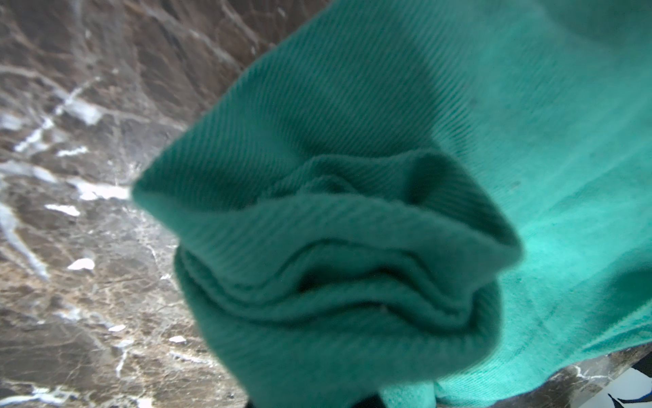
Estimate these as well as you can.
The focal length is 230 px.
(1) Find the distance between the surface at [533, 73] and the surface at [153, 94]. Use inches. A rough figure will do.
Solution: approx 5 in
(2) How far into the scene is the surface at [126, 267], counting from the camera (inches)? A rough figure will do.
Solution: 4 in, roughly.
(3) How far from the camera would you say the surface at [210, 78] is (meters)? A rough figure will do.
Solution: The surface at [210, 78] sits about 0.08 m away.
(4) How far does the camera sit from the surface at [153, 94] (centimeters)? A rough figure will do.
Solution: Somewhere near 7 cm.
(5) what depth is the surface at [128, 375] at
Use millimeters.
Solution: I'd say 119 mm.
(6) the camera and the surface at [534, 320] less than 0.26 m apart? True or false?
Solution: true
